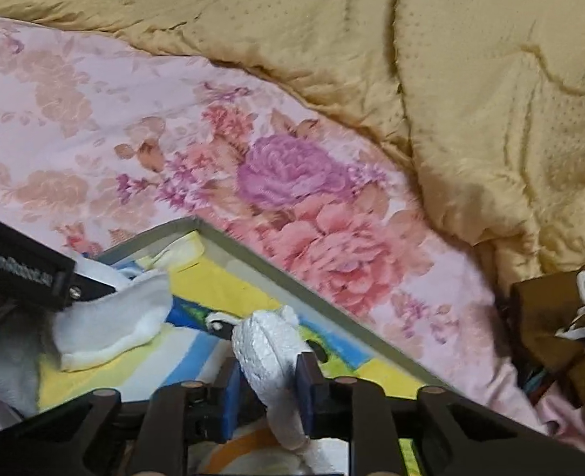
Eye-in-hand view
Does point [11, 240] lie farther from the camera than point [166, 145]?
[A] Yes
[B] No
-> B
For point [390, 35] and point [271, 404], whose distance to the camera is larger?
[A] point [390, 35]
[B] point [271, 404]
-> A
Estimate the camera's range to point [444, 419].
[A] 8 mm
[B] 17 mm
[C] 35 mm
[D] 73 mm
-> D
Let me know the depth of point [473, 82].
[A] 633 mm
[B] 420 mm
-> A
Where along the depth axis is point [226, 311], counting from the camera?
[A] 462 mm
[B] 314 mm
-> B
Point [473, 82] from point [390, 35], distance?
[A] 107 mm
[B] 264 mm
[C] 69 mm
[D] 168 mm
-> D
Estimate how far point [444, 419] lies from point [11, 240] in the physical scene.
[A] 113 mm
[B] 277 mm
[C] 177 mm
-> A
